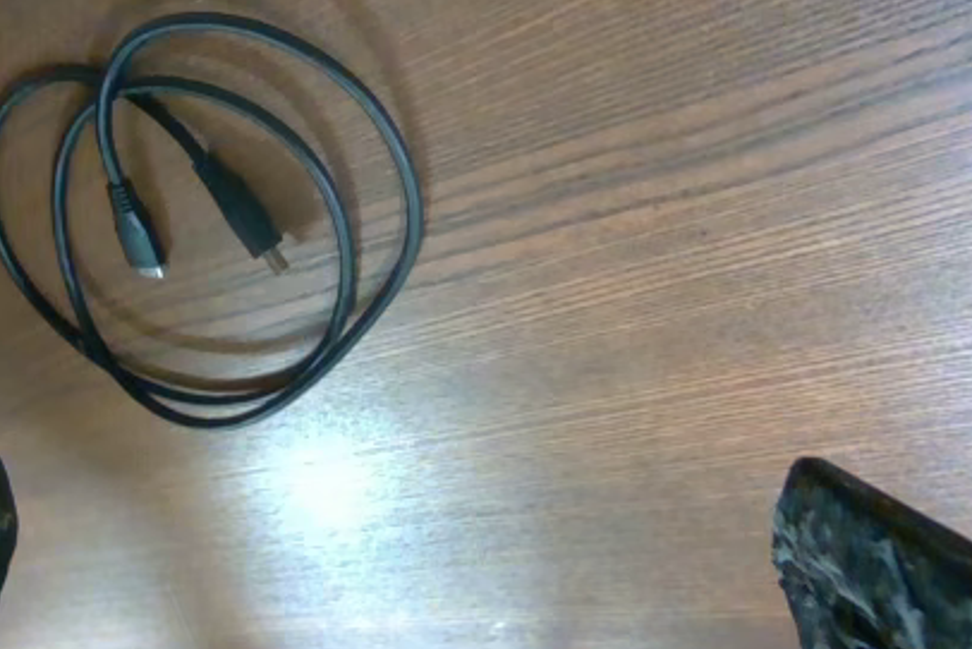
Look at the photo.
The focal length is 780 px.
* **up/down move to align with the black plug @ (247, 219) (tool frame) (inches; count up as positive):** -2
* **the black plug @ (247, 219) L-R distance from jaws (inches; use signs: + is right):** -2
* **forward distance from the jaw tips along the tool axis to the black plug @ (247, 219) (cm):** 19
